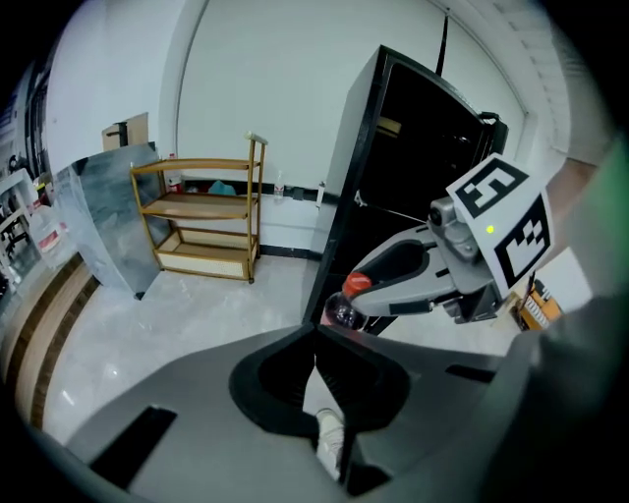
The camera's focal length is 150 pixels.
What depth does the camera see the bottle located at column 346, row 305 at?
About 15.9 centimetres.

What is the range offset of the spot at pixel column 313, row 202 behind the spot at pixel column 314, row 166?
About 20.7 centimetres.

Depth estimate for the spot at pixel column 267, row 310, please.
About 79.5 centimetres.

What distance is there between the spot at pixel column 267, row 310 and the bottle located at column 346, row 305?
About 75.9 centimetres.

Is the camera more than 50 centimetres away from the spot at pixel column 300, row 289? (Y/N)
Y.

